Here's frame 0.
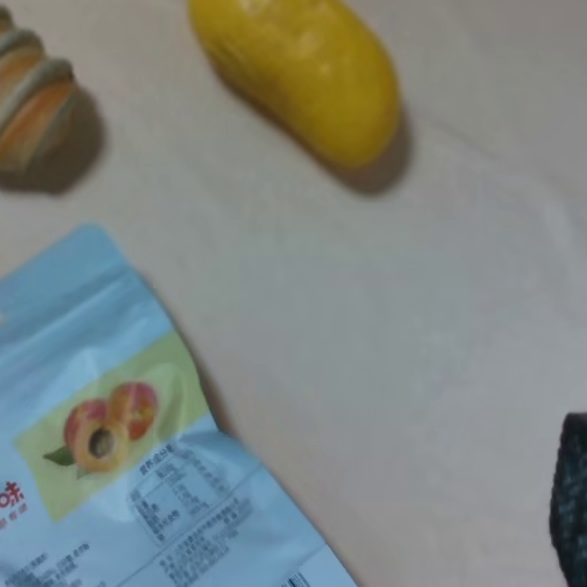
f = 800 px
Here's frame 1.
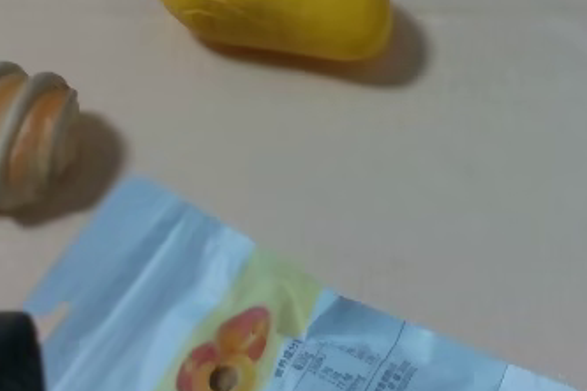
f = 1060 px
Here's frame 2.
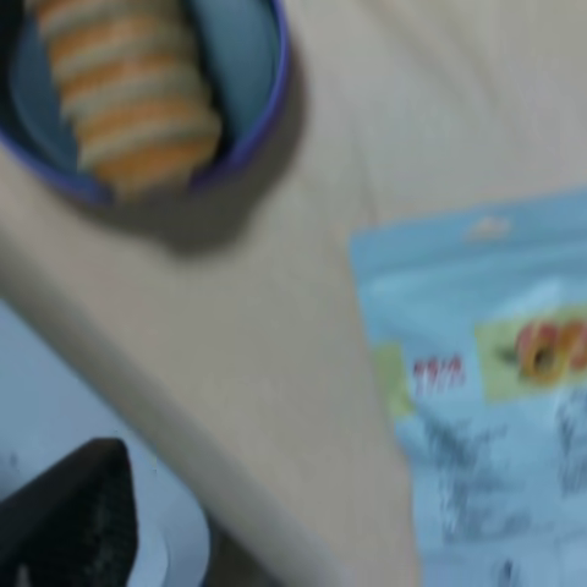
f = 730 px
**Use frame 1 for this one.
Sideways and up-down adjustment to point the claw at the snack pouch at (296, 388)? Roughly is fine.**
Shift it 43mm left and 151mm down.

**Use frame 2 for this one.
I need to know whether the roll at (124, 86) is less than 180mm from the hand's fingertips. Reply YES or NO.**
NO.

